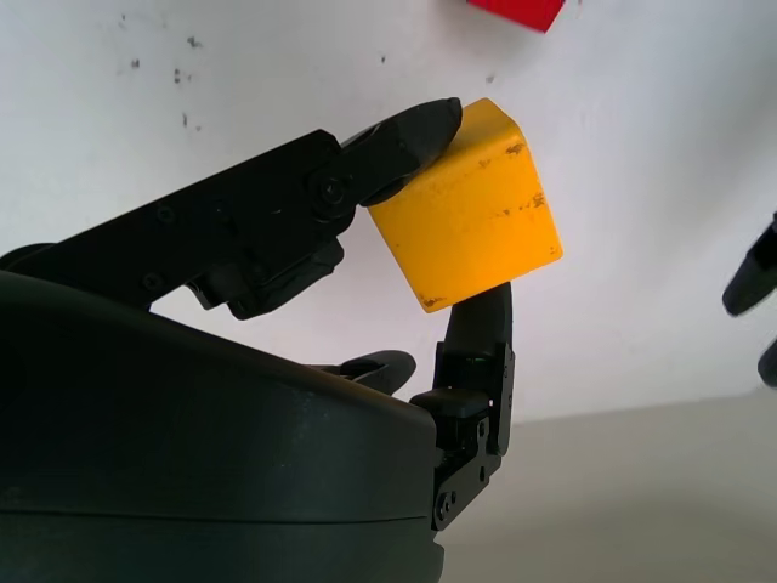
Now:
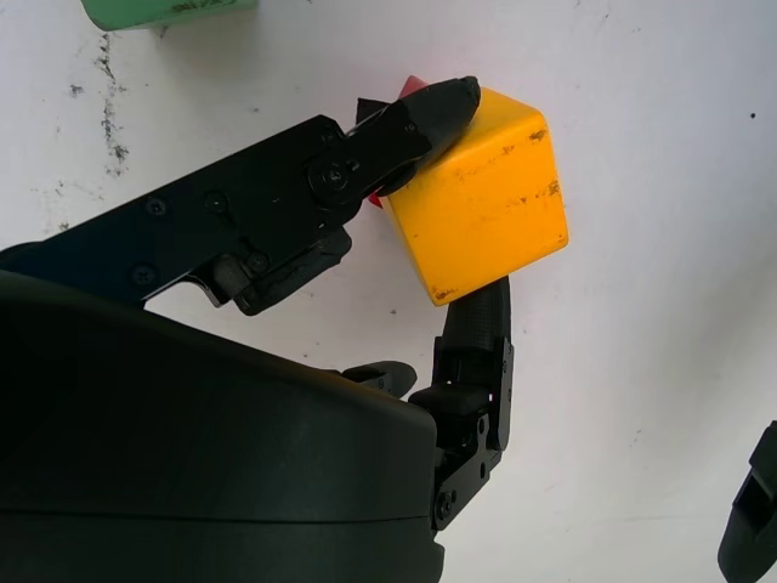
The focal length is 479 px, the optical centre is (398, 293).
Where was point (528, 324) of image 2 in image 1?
[585, 114]
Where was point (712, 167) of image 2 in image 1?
out of view
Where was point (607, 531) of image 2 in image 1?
[636, 297]
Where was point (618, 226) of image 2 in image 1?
out of view
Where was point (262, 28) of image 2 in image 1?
out of view
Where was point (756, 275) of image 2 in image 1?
out of view
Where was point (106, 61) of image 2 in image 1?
out of view
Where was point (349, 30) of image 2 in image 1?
out of view
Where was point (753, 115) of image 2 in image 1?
out of view
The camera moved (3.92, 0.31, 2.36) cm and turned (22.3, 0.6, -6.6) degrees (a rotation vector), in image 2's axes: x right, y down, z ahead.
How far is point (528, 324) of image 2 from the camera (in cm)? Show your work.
Match in image 1: (585, 114)
Lens distortion: small
Corrected for the turn = (585, 114) rotated by (-22.3, -0.6, 6.6) degrees = (577, 329)
Parallax in x = 577 - 528 = 49 px
Pixels from centre = 577 - 398 = 179 px
Depth = (focal length · move right - pixels from centre · move ahead) / parallax = (479 · 3.92 - 179 · 2.36) / 49 = (1877.68 - 422.44) / 49 = 1455.24 / 49 = 29.7 cm
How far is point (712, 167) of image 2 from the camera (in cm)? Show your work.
Match in image 1: out of view, so can't triangulate
Depth ≈ 25.8 cm
